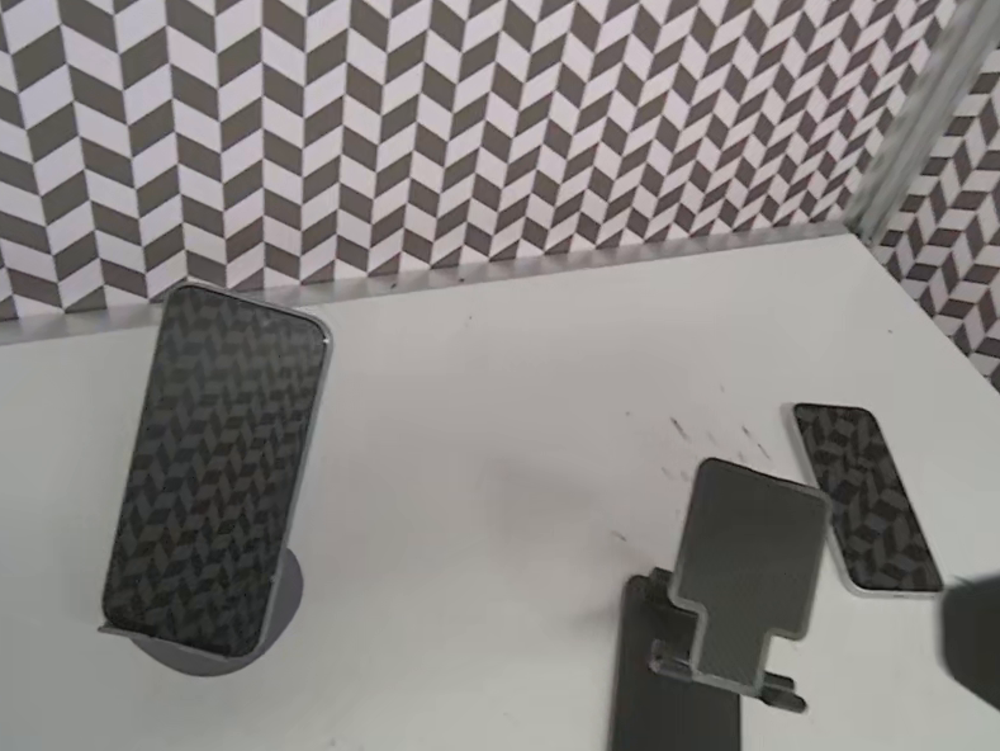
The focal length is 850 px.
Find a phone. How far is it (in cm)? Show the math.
Location: (216, 466)
Edge pixels: (176, 644), (253, 301)
Apparent span = √((253 - 176)² + (644 - 301)²) = 352 px
Real span ≈ 15.2 cm
Distance = focal length × real span / apparent span = 850 × 15.2 / 352 = 36.7 cm
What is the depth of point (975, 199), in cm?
77.2
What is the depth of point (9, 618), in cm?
41.0
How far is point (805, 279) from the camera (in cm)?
75.3
